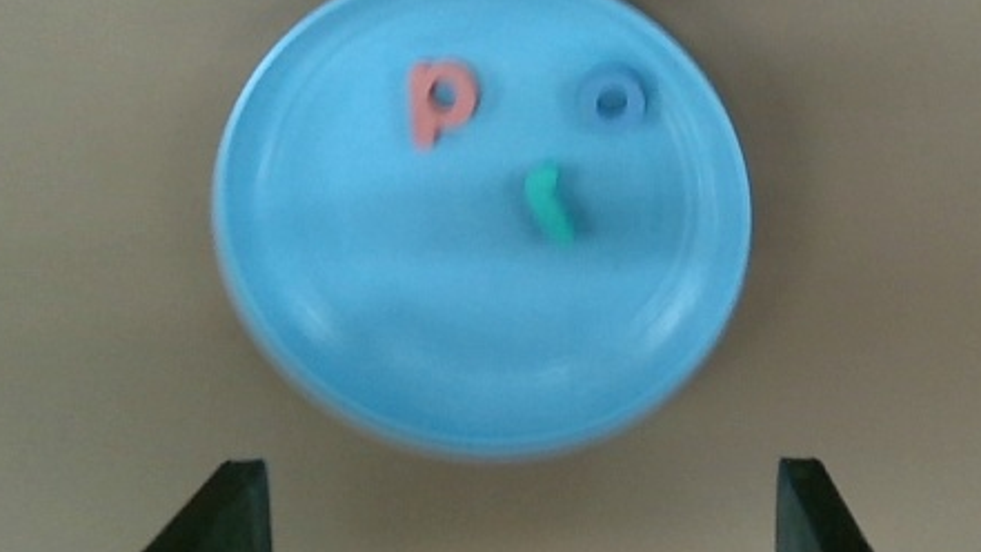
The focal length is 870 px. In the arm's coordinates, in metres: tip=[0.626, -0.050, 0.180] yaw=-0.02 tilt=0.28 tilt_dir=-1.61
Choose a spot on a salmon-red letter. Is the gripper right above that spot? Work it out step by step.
Salmon-red letter: pixel (439, 105)
Where the gripper would land: (554, 148)
Error right in the image ≈ -0.043 m
Error up in the image ≈ 0.018 m
Image right, in the arm's axes = (cos(yaw), sin(yaw)) = (cos(-0.02), sin(-0.02)) = (1.000, -0.020)
Image up, in the arm's axes = (-sin(yaw), cos(yaw)) = (0.020, 1.000)
Move = error right · image right + error up · image up = -0.043 · (1.000, -0.020) + 0.018 · (0.020, 1.000) = (-0.043, 0.019) m
New position = tip + move = (0.626, -0.050) + (-0.043, 0.019) = (0.583, -0.031) m
Distance to move = √((-0.043)² + 0.019²) = 0.047 m
Lined up (within 0.02 m)? 0.047 ≥ 0.02, so no
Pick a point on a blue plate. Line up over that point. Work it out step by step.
Blue plate: pixel (397, 299)
Where the gripper would land: (554, 148)
Error right in the image ≈ -0.066 m
Error up in the image ≈ -0.062 m
Image right, in the arm's axes = (cos(yaw), sin(yaw)) = (cos(-0.02), sin(-0.02)) = (1.000, -0.020)
Image up, in the arm's axes = (-sin(yaw), cos(yaw)) = (0.020, 1.000)
Move = error right · image right + error up · image up = -0.066 · (1.000, -0.020) + (-0.062) · (0.020, 1.000) = (-0.067, -0.061) m
New position = tip + move = (0.626, -0.050) + (-0.067, -0.061) = (0.559, -0.111) m
Distance to move = √((-0.067)² + (-0.061)²) = 0.091 m
Lined up before the move (within 0.02 m)? 0.091 ≥ 0.02, so no
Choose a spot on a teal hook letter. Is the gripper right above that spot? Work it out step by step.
Teal hook letter: pixel (552, 205)
Where the gripper would land: (554, 148)
Error right in the image ≈ -0.002 m
Error up in the image ≈ -0.021 m
Image right, in the arm's axes = (cos(yaw), sin(yaw)) = (cos(-0.02), sin(-0.02)) = (1.000, -0.020)
Image up, in the arm's axes = (-sin(yaw), cos(yaw)) = (0.020, 1.000)
Move = error right · image right + error up · image up = -0.002 · (1.000, -0.020) + (-0.021) · (0.020, 1.000) = (-0.002, -0.021) m
New position = tip + move = (0.626, -0.050) + (-0.002, -0.021) = (0.624, -0.071) m
Distance to move = √((-0.002)² + (-0.021)²) = 0.021 m
Lined up (within 0.02 m)? 0.021 ≥ 0.02, so no
